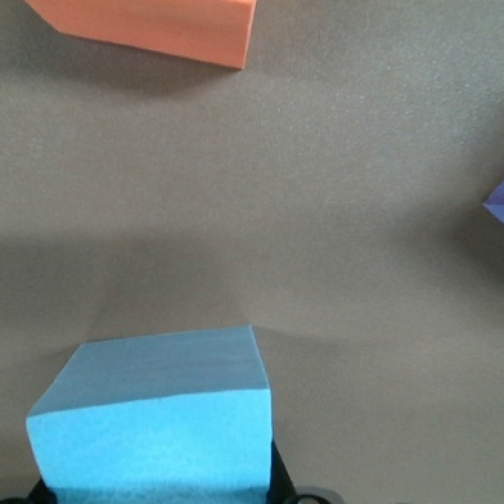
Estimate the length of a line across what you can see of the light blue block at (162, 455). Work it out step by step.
True size ~ 5.6 cm
Endpoints: (35, 455), (270, 455)
Size in the image = 270 - 35 = 235 px
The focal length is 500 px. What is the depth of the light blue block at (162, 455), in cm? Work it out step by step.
Depth = focal length * true size / size in the image = 500 * 5.6 / 235 = 11.9 cm
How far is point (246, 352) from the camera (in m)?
0.145
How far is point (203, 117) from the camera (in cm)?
16.2
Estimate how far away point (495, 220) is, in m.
0.164
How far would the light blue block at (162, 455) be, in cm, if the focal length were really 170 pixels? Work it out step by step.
Depth = focal length * true size / size in the image = 170 * 5.6 / 235 = 4.1 cm
